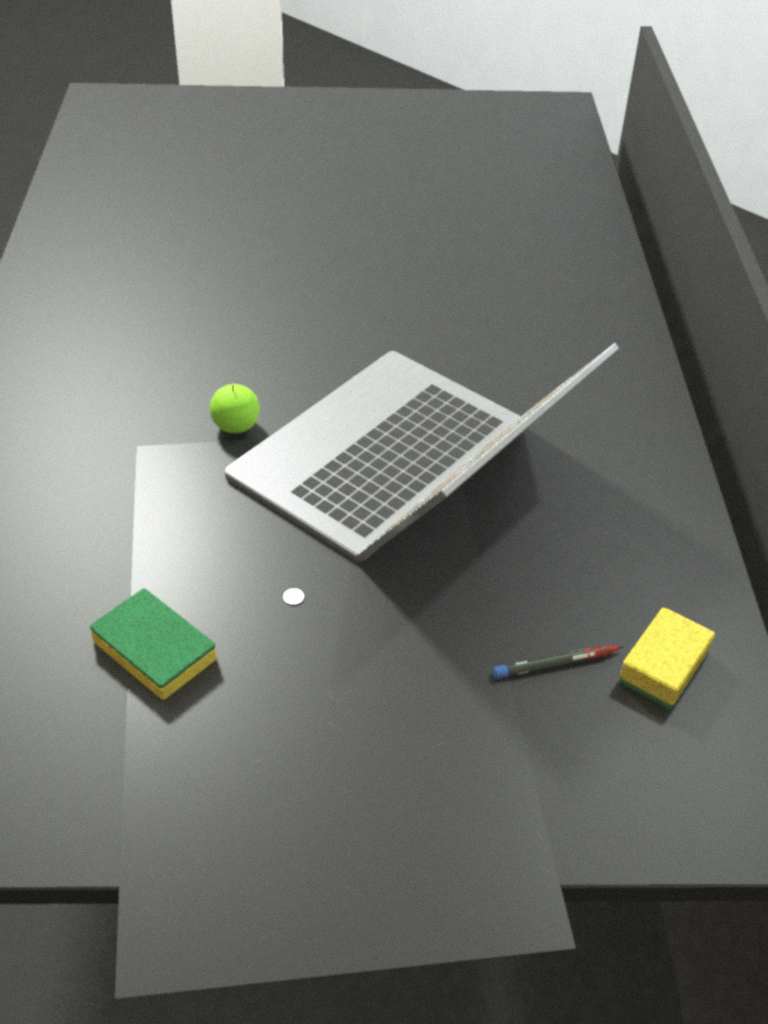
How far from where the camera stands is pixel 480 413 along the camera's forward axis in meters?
1.444

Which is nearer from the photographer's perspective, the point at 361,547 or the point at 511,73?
the point at 361,547

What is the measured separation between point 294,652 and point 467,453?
351mm

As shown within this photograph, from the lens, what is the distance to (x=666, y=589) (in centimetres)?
126.2

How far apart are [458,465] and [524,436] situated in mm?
111

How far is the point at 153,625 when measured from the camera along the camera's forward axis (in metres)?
1.175

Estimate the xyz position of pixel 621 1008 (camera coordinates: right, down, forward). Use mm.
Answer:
(359, 750, 1768)

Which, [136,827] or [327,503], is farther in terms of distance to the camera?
[327,503]

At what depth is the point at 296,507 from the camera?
131.9 centimetres

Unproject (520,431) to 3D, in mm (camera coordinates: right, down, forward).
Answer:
(138, -81, 1180)

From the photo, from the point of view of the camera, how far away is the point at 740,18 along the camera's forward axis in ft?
10.446

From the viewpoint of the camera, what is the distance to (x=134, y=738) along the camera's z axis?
110.8 centimetres

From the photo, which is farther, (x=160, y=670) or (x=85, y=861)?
(x=160, y=670)

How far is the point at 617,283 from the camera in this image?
1682 mm

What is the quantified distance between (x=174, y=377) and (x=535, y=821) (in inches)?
29.62

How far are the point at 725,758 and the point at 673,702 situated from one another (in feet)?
0.232

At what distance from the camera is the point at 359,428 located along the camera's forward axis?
4.657 ft
